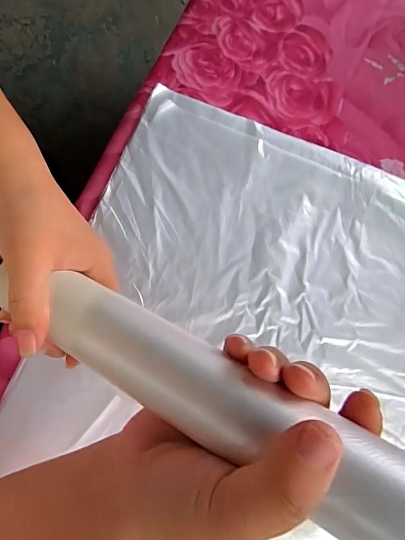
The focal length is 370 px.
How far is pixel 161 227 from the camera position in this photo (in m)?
0.331

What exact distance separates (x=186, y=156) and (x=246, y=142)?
6.2 centimetres

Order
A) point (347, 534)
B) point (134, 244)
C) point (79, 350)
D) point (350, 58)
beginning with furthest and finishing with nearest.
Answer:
point (350, 58)
point (134, 244)
point (79, 350)
point (347, 534)

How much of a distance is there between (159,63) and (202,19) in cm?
8.0

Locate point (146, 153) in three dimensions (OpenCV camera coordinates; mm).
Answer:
(-55, -117, 340)

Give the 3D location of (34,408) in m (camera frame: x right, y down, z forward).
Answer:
(-0.129, 0.098, 0.288)

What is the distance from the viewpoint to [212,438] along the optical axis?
18.8 centimetres

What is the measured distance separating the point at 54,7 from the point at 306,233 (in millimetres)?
1125

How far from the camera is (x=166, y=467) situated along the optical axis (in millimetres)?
183

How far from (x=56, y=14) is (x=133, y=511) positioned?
4.083ft

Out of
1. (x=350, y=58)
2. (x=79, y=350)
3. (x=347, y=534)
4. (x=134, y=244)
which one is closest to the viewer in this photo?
(x=347, y=534)

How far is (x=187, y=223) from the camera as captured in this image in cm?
34.1

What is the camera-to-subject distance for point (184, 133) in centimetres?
34.6

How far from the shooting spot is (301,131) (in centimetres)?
37.9

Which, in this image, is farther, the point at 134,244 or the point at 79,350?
the point at 134,244

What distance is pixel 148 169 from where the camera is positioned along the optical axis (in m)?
0.337

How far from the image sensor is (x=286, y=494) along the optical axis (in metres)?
0.156

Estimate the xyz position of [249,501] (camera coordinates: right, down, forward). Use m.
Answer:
(0.013, 0.077, 0.161)

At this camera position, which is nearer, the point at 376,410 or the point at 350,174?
the point at 376,410

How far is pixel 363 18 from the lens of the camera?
415mm

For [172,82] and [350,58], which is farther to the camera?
[350,58]

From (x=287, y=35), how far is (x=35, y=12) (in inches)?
37.42

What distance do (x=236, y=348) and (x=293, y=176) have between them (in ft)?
0.740
